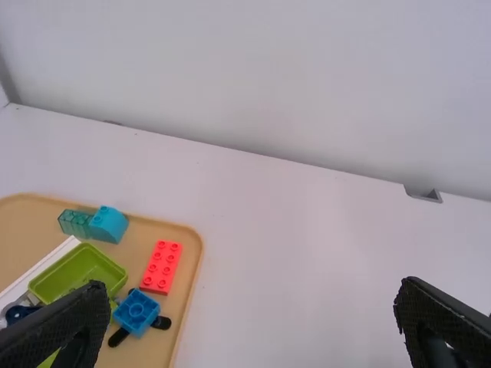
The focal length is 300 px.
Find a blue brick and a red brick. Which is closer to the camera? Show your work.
Blue brick: pixel (136, 310), depth ≈ 29.3 cm
Red brick: pixel (163, 267), depth ≈ 34.4 cm
Compare the depths: 29.3 < 34.4
Answer: blue brick
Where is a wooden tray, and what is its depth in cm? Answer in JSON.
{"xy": [190, 264], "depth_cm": 36.3}
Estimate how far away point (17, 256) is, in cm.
33.5
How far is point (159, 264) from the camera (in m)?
0.34
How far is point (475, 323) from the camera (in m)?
0.06
